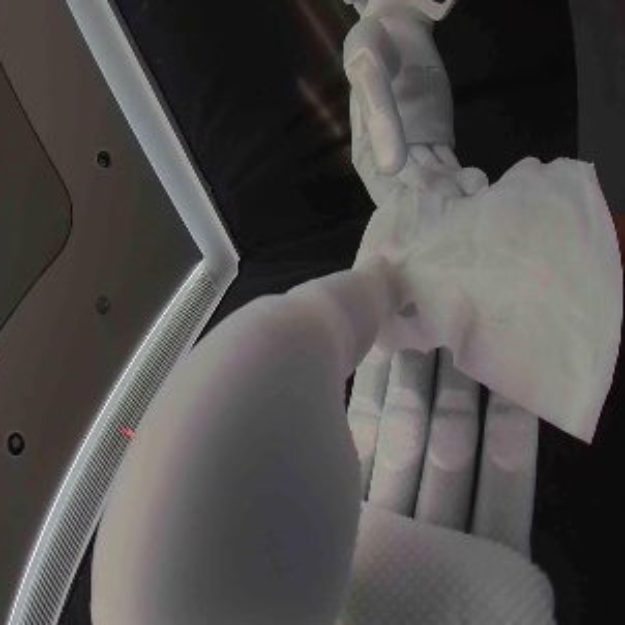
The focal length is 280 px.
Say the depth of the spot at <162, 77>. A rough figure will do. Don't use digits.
Forty-six inches.
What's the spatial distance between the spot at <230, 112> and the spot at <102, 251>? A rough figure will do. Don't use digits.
Twenty-nine inches.
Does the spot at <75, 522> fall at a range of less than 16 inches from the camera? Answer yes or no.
No.
